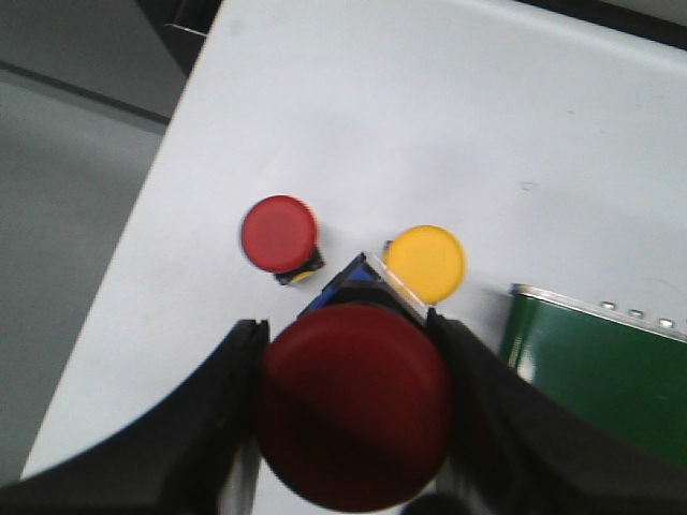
Input: Is the yellow button at [425, 256]'s width under 2.7 inches? Answer yes or no.
Output: yes
Input: Before I do anything, I need to know how wide the red button at [280, 225] is. In inches, please. Number only.
Output: 1.4
Input: How far from the camera would you say the red button at [280, 225] is? In inches, please. Number only.
Output: 10.2
Input: I'd like the distance from the camera to the yellow button at [425, 256]. In inches, please. Number only.
Output: 10.0
